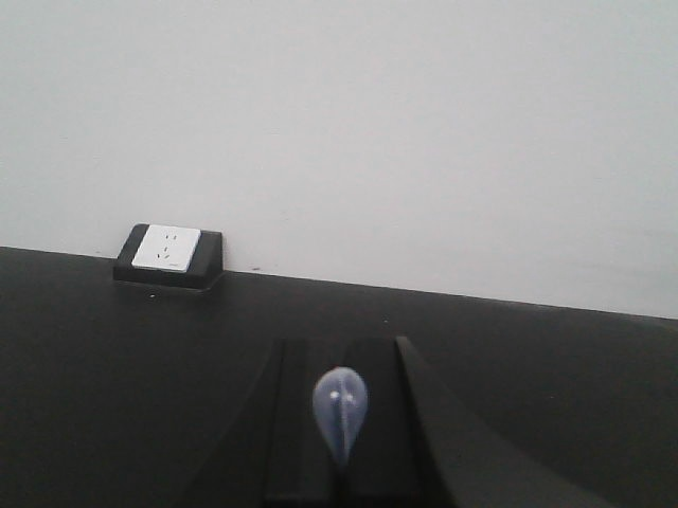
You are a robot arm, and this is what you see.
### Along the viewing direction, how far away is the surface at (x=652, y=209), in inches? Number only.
31.6

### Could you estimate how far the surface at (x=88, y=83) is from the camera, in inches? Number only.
32.2

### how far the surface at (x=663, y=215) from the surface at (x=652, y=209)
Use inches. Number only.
0.8

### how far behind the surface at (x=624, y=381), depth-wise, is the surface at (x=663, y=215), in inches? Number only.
6.2

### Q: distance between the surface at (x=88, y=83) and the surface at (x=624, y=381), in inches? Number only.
34.1

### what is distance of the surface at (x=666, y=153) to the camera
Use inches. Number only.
30.6

